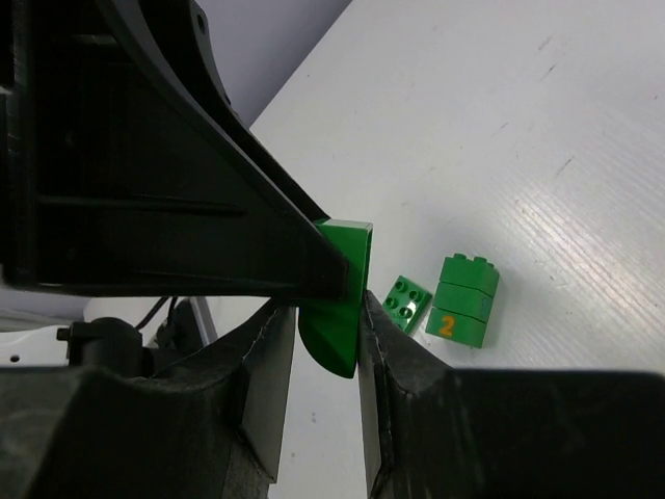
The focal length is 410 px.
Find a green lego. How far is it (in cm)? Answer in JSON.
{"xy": [407, 300], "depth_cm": 33.6}
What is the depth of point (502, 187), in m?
0.321
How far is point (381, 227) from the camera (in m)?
0.383
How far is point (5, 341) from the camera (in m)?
0.350
